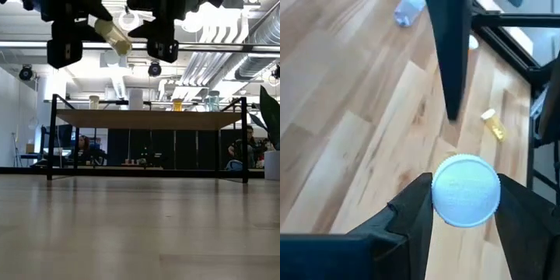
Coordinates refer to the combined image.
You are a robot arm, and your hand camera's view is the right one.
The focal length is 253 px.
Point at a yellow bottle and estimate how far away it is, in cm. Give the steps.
Position in the image: (497, 128)
Edges: (486, 110), (503, 140)
Size in pixels = sqrt((503 - 486)^2 + (140 - 110)^2) = 34 px
Actual size: about 6.8 cm
Distance from the camera = focal length * actual size / size in pixels = 253 * 6.8 / 34 = 50.6 cm
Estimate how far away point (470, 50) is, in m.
0.536
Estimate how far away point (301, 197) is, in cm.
25.8
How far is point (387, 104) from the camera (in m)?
0.362
